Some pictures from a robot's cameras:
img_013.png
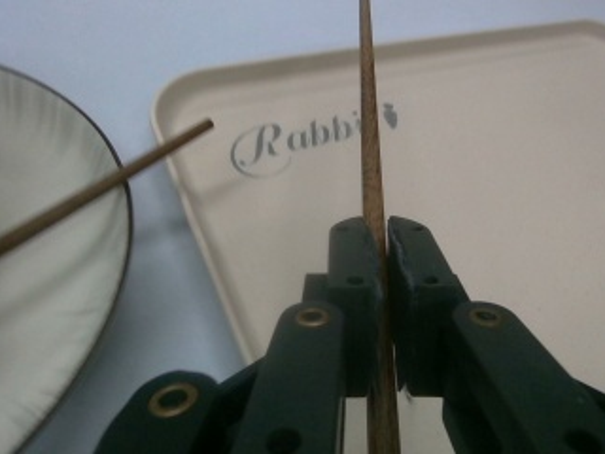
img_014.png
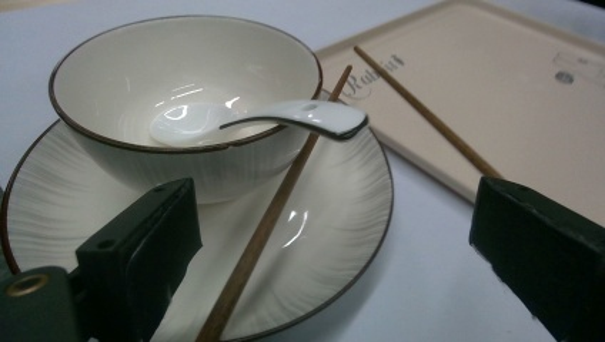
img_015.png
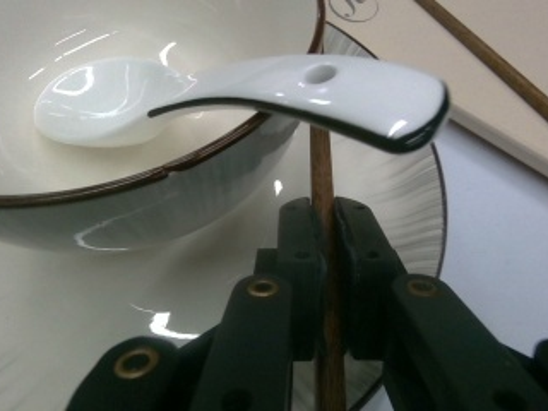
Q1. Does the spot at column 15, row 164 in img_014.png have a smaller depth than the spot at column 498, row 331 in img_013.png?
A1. No.

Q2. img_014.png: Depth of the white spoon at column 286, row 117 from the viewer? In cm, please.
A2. Roughly 10.9 centimeters.

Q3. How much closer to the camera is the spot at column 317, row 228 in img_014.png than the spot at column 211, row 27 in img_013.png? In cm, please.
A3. 8.3 centimeters.

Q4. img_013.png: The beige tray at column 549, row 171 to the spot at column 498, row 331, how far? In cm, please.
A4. Roughly 20.5 centimeters.

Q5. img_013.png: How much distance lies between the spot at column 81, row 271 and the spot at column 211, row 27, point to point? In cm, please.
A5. Roughly 17.2 centimeters.

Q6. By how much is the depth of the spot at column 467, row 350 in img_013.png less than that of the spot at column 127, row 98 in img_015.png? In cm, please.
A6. 6.5 centimeters.

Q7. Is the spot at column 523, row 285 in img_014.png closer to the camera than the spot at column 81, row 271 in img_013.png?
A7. Yes.

